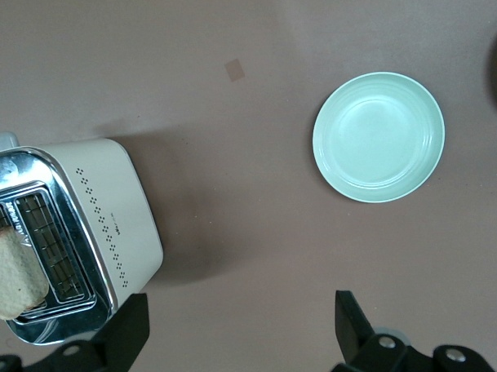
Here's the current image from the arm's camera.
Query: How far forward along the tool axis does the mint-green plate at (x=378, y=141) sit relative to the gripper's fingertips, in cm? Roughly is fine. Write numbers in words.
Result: Thirty-four centimetres.
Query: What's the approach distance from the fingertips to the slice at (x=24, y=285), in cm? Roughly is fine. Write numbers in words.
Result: Twenty-one centimetres.
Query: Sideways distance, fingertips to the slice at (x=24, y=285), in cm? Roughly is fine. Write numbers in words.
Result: Left: twenty-eight centimetres.
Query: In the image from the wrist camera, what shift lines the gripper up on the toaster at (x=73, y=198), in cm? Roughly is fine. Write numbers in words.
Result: Left: twenty-one centimetres, up: two centimetres.
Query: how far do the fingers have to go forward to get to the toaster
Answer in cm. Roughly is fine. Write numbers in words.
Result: Twenty-one centimetres.
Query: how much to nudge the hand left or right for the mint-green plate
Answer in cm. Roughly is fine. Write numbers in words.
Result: Right: nineteen centimetres.
